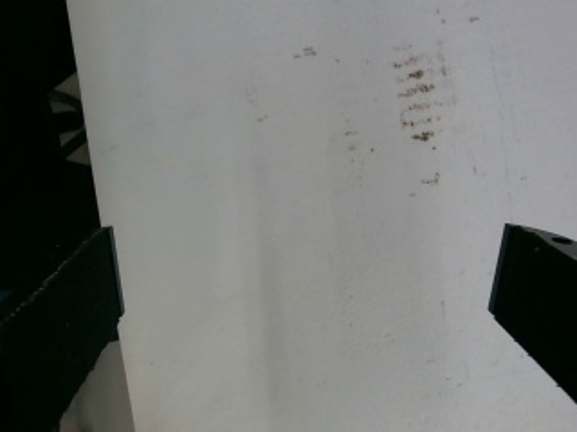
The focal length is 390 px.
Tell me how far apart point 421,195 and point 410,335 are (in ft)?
0.345

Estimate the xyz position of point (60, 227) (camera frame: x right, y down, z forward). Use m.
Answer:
(-0.221, 0.011, 0.365)

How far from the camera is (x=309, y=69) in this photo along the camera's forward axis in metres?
0.281

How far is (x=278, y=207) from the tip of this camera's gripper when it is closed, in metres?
0.169

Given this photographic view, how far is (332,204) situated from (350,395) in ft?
0.467

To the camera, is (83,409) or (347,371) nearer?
(347,371)

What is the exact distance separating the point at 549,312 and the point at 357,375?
232 mm

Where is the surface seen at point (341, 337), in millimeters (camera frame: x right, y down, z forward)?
(38, 89, 291)

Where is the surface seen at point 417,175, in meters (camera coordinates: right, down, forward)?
(0.094, -0.030, 0.296)

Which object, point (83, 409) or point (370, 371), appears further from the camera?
point (83, 409)

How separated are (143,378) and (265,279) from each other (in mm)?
112

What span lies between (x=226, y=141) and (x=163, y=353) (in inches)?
6.19

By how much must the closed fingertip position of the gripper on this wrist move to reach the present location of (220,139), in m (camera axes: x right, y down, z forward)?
(-0.049, -0.060, 0.161)

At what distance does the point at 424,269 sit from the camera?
0.299 meters

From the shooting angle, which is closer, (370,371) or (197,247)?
(197,247)

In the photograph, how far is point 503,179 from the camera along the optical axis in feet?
1.003

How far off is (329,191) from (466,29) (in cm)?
15.8

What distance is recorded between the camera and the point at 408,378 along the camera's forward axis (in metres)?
0.300

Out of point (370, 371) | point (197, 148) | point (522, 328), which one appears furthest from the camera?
point (370, 371)

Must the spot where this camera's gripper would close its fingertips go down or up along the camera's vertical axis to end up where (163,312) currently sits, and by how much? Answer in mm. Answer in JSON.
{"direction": "down", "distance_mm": 62}

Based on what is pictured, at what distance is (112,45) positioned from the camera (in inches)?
10.31

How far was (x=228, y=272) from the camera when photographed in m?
0.277

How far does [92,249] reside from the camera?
84 millimetres

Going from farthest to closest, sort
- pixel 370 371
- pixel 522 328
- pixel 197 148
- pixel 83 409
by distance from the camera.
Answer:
pixel 83 409 > pixel 370 371 > pixel 197 148 > pixel 522 328

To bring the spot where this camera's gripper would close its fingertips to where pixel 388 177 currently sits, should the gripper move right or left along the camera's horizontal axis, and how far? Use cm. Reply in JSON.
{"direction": "right", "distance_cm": 7.1}

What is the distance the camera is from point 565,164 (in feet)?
1.025

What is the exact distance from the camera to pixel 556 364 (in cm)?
8.2
